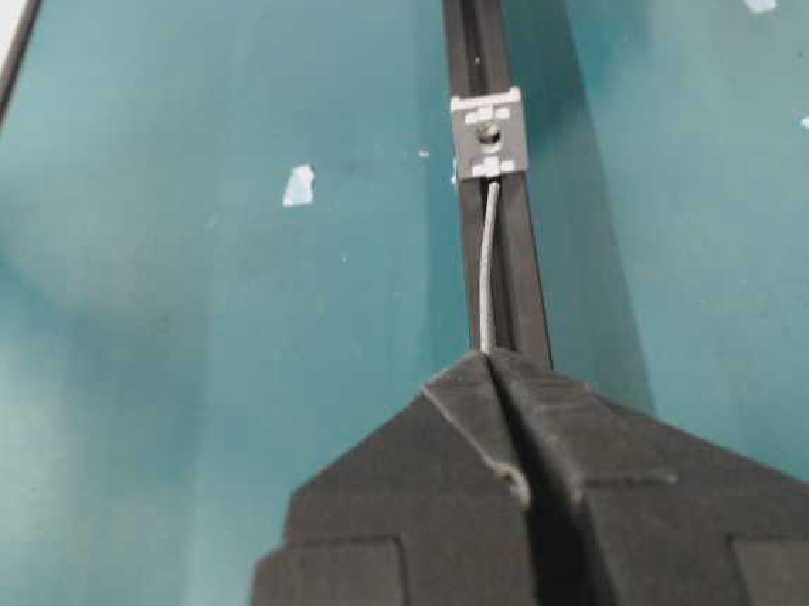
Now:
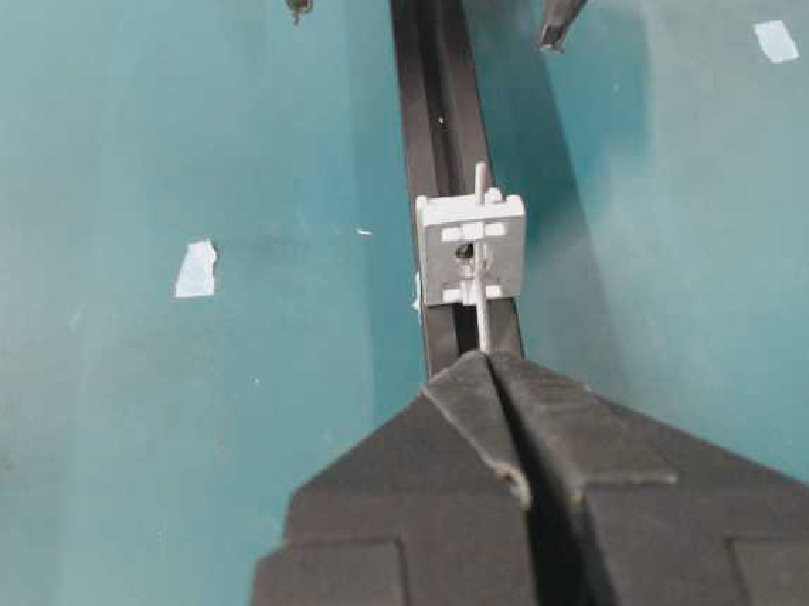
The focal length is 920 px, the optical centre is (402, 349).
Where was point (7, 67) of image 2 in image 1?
[153, 52]
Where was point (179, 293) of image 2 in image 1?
[285, 203]
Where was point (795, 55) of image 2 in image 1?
[773, 6]
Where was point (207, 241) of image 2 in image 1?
[307, 165]
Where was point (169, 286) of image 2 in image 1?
[278, 197]
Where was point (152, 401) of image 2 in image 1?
[266, 276]
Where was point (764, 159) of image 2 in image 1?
[743, 84]
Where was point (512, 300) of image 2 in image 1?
[523, 175]
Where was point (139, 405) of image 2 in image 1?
[257, 279]
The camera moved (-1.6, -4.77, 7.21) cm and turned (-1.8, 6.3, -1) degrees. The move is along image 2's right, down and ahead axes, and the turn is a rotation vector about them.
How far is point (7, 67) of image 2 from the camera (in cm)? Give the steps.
In image 1: (153, 52)
Lens distortion: small
With the camera's turn undone = (153, 52) rotated by (1.8, -6.3, 1) degrees = (43, 3)
Parallax in y = 3 - 67 = -64 px
Pixels from centre = 3 - 349 = -346 px
Depth = (focal length × move down - pixels from centre × move ahead) / parallax = (920 × (-4.77) - (-346) × 7.21) / (-64) = (-4388.4 - (-2494.66)) / (-64) = -1893.74 / (-64) = 29.6 cm
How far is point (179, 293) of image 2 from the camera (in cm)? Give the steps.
In image 1: (285, 203)
Lens distortion: small
With the camera's turn undone = (285, 203) rotated by (1.8, -6.3, 1) degrees = (182, 167)
Parallax in y = 167 - 293 = -126 px
Pixels from centre = 167 - 349 = -182 px
Depth = (focal length × move down - pixels from centre × move ahead) / parallax = (920 × (-4.77) - (-182) × 7.21) / (-126) = (-4388.4 - (-1312.22)) / (-126) = -3076.18 / (-126) = 24.4 cm
